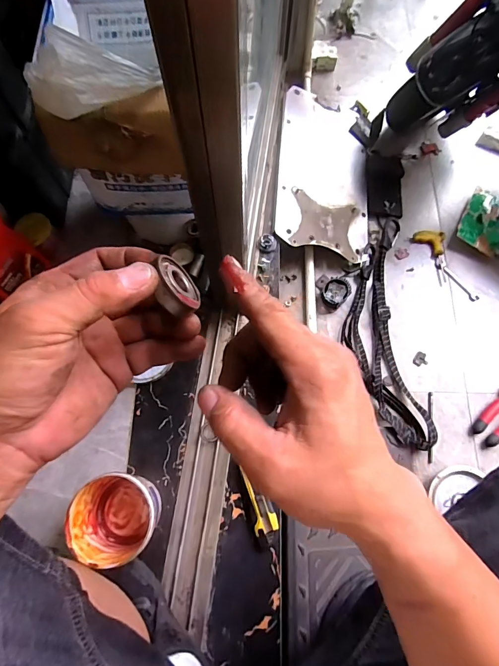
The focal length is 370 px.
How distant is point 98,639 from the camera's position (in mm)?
292

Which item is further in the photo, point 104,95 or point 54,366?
point 104,95

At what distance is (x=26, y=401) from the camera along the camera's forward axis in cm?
18.4

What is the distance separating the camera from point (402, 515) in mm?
203

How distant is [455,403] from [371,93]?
0.840 meters

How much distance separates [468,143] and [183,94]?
3.259ft

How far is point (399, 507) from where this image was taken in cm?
20.4

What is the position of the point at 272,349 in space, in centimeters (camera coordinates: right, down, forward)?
(1.3, 0.9, 21.0)

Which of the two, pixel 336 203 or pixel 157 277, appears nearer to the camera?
pixel 157 277

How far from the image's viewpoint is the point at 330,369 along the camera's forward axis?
0.198m

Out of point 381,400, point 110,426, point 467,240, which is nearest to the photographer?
point 110,426

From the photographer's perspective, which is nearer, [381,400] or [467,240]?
[381,400]

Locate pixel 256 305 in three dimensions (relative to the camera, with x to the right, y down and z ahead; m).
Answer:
(0.004, -0.016, 0.217)

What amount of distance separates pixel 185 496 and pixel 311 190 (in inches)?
26.73

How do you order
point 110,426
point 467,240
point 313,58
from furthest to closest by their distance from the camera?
point 313,58 > point 467,240 > point 110,426

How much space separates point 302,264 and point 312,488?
69.9cm

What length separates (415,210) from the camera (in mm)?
897

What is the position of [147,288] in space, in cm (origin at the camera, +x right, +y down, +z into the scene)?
(-5.7, -2.5, 20.6)

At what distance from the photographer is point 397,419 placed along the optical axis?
0.718 m

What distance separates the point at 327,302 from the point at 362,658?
1.940 ft

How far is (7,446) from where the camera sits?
0.636 feet

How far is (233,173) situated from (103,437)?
19.91 inches

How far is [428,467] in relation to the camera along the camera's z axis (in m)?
0.715
